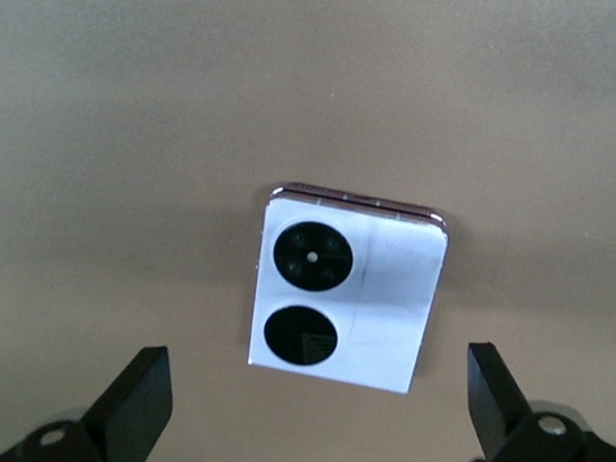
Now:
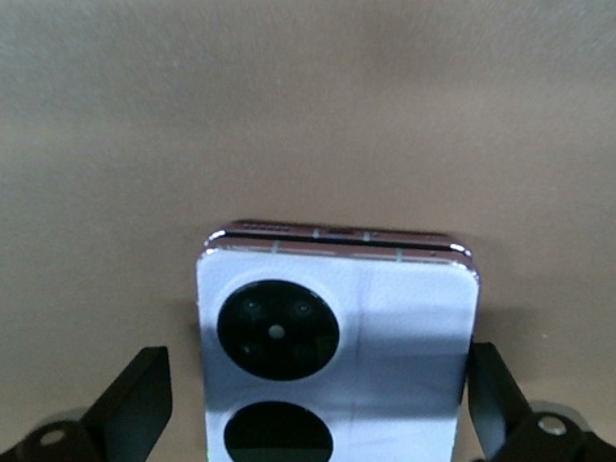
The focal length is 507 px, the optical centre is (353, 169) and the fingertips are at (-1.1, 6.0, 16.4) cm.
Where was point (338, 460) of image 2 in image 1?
[339, 354]
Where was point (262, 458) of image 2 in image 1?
[288, 346]
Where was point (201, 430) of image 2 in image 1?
[246, 325]
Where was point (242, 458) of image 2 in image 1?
[274, 345]
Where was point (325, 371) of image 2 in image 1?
[339, 288]
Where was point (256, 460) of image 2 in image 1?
[284, 347]
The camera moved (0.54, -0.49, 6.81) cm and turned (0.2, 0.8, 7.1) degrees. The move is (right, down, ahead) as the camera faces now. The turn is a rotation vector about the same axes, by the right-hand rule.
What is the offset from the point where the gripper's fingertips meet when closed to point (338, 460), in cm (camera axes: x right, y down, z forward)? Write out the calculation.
Same point in image 1: (339, 354)
Lens distortion: small
Corrected for the turn = (339, 354) rotated by (-0.2, -0.8, -7.1) degrees = (355, 357)
Parallax in y = 357 - 460 = -103 px
Pixels from centre = 357 - 169 = 188 px
Depth = (focal length * move down - pixels from centre * move ahead) / parallax = (507 * (-0.49) - 188 * 6.81) / (-103) = (-248.43 - 1280.28) / (-103) = -1528.71 / (-103) = 14.8 cm
Right of the camera = (x - centre x) * depth / focal length = (338 - 353) * 14.8 / 507 = -0.4 cm
Down from the camera = (y - centre y) * depth / focal length = (460 - 169) * 14.8 / 507 = 8.5 cm
From the fingertips = (right, down, depth) - fingertips = (-0.4, 8.5, 14.8) - (-1.1, 6.0, 16.4) = (0.7, 2.5, -1.6) cm
If I closed now, would that point be between the fingertips? no
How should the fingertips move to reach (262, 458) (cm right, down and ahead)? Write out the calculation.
Same point in image 1: (288, 346)
Lens distortion: small
Corrected for the turn = (288, 346) rotated by (-0.2, -0.8, -7.1) degrees = (303, 355)
Parallax in y = 355 - 458 = -103 px
Pixels from centre = 355 - 169 = 186 px
Depth = (focal length * move down - pixels from centre * move ahead) / parallax = (507 * (-0.49) - 186 * 6.81) / (-103) = (-248.43 - 1266.66) / (-103) = -1515.09 / (-103) = 14.7 cm
Right of the camera: about -2.7 cm
Down from the camera: about 8.5 cm
From the fingertips = (right, down, depth) - fingertips = (-2.7, 8.5, 14.7) - (-1.1, 6.0, 16.4) = (-1.6, 2.5, -1.7) cm
If I closed now, would that point be between the fingertips? no
